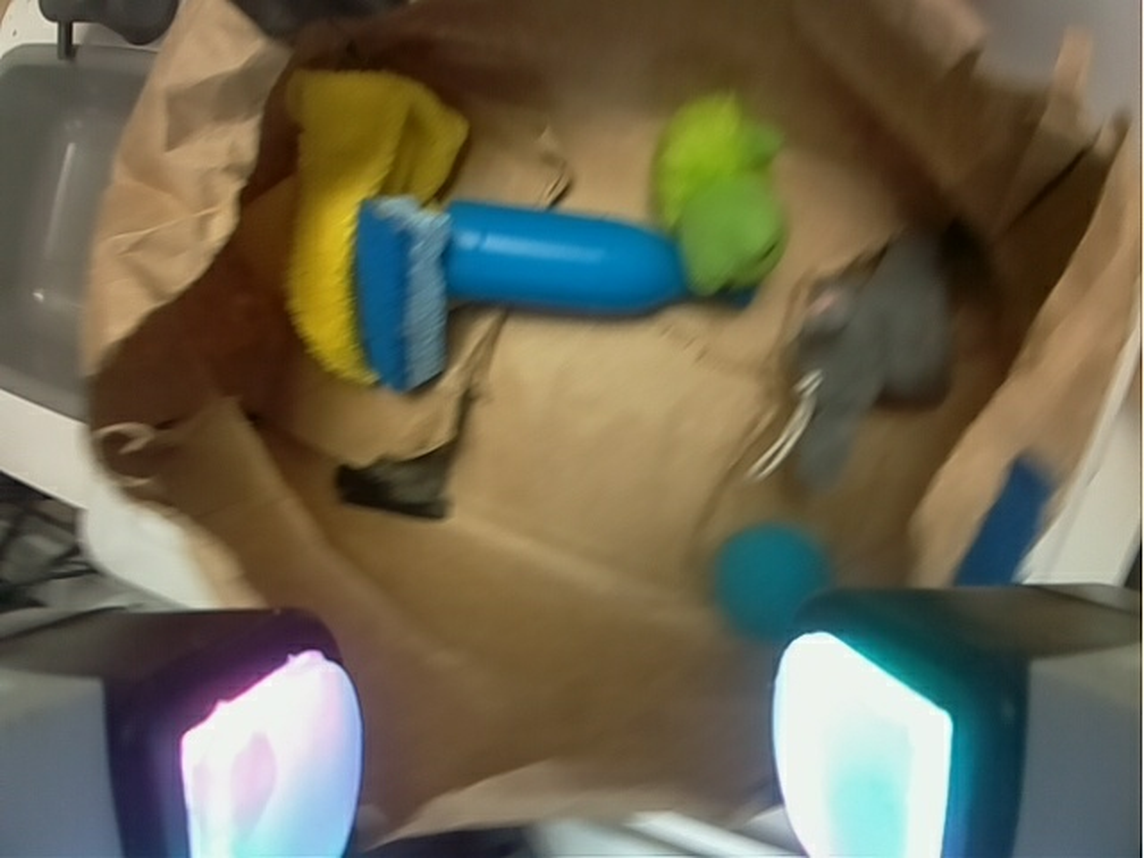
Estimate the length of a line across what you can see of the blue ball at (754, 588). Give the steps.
Real span ~ 3.9 cm
Edges: (727, 619), (804, 533)
Apparent span = sqrt((804 - 727)**2 + (619 - 533)**2) = 115 px
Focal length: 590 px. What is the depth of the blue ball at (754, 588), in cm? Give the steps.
Depth = focal length * real span / apparent span = 590 * 3.9 / 115 = 20.0 cm
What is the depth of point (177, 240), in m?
0.14
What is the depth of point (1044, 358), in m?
0.11
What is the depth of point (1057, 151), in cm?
11.7
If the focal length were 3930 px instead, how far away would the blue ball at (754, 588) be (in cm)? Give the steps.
Depth = focal length * real span / apparent span = 3930 * 3.9 / 115 = 133.3 cm
